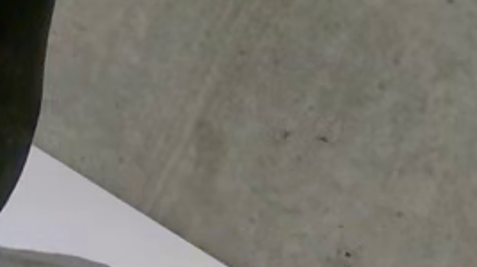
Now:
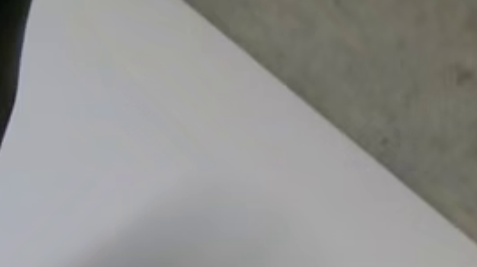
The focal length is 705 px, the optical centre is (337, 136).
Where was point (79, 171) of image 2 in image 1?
out of view
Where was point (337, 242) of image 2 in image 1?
out of view
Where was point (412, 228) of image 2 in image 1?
out of view
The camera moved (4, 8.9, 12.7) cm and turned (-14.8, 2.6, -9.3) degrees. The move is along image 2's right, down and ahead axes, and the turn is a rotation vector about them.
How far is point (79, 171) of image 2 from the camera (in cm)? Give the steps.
Same point in image 1: out of view, so can't triangulate
Estimated depth: about 38.4 cm
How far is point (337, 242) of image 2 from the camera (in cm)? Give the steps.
Same point in image 1: out of view, so can't triangulate
Estimated depth: about 48.1 cm
